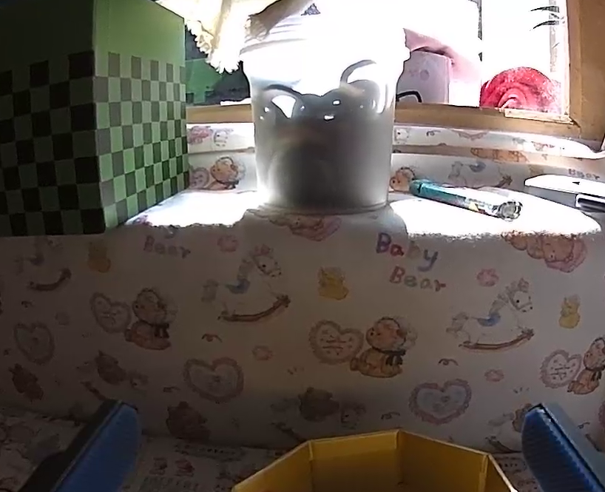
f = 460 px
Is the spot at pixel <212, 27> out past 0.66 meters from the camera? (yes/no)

no

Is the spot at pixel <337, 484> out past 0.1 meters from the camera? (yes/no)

yes

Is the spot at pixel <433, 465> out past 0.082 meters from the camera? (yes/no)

yes

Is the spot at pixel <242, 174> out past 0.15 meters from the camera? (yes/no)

yes

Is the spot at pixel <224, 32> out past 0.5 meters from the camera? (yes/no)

no

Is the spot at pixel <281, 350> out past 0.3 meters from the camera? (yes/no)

no

